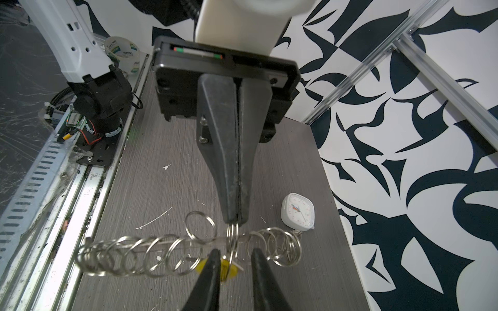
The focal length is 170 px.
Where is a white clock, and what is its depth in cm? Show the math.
Position in the image: (298, 209)
Endpoints: (281, 211), (314, 211)
Size in pixels = 314 - 281 = 33 px
True size ≈ 10.3 cm
Distance = focal length × true size / size in pixels = 170 × 10.3 / 33 = 53.1 cm
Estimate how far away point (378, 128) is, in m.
0.609
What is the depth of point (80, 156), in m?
0.362
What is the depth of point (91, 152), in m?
0.376
